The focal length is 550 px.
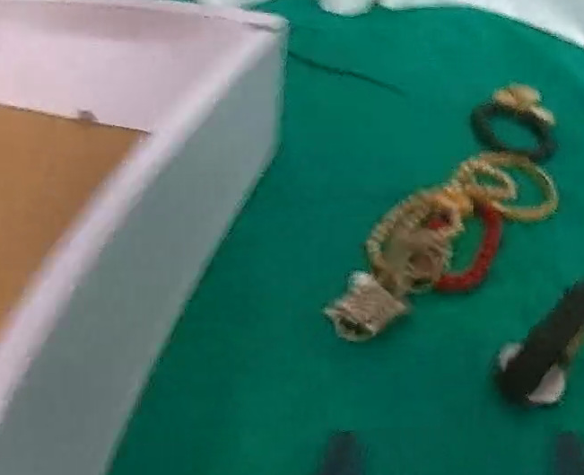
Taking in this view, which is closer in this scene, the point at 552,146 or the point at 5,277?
the point at 5,277

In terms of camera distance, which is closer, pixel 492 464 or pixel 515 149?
pixel 492 464

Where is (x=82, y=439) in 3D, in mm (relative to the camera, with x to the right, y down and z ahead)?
(-93, 79, 213)

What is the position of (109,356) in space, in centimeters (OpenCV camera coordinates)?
(-8.1, 4.8, 22.8)

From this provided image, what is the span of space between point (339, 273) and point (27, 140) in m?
0.273

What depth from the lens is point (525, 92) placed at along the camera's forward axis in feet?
1.523

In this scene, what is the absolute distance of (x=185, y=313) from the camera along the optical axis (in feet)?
1.011

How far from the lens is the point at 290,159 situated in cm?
39.7

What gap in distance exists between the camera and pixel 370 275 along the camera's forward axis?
32.9 cm

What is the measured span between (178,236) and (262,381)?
85 mm

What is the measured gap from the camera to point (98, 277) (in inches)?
7.95

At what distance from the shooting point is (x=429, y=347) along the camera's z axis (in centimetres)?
29.8

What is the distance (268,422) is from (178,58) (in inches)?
9.20

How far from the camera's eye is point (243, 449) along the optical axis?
0.842 feet

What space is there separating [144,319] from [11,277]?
0.125 meters

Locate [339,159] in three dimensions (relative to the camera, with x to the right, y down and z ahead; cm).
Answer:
(3.3, -5.6, 40.0)

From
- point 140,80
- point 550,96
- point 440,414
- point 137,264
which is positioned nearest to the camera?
point 137,264

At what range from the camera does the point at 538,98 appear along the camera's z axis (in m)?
0.468

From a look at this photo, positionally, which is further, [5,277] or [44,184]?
[44,184]

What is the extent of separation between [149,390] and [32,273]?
0.114m

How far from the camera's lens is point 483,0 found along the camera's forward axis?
590mm

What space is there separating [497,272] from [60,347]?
263 millimetres

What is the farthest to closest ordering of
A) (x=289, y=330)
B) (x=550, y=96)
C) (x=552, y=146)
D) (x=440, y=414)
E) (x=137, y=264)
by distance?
(x=550, y=96)
(x=552, y=146)
(x=289, y=330)
(x=440, y=414)
(x=137, y=264)
